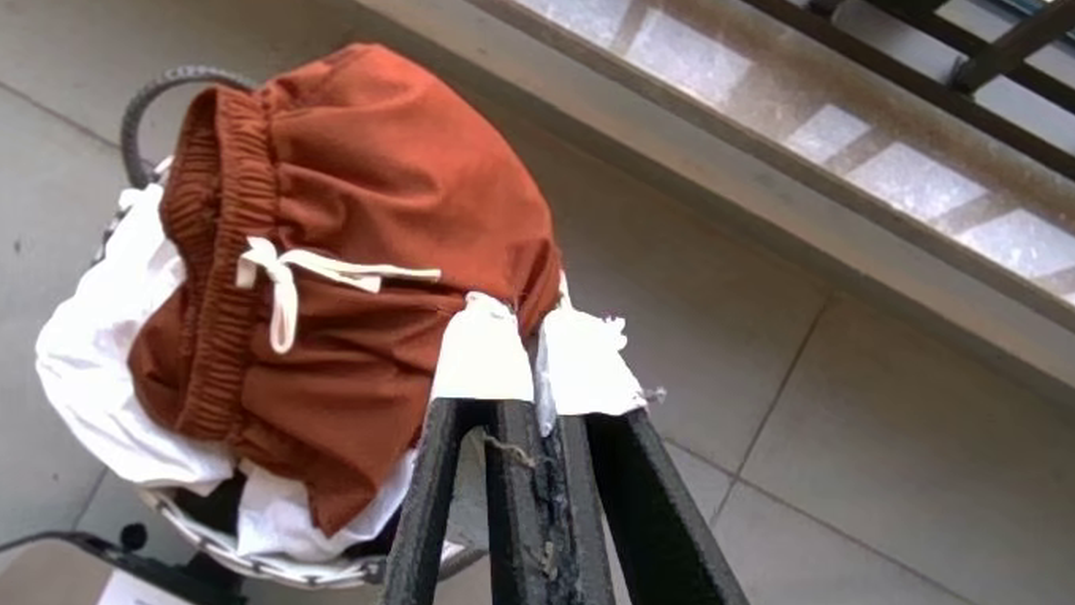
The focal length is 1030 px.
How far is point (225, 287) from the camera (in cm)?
67.7
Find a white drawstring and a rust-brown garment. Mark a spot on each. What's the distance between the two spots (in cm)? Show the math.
White drawstring: at (363, 276), depth: about 66.3 cm
Rust-brown garment: at (349, 165), depth: about 66.7 cm
Offset across the image: about 7.3 cm
Depth offset = 66.7 - 66.3 = 0.4 cm
Distance = sqrt(offset across the image^2 + depth offset^2) = sqrt(7.3^2 + 0.4^2) = 7.3 cm
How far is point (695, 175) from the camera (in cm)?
105.1
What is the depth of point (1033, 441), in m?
1.154
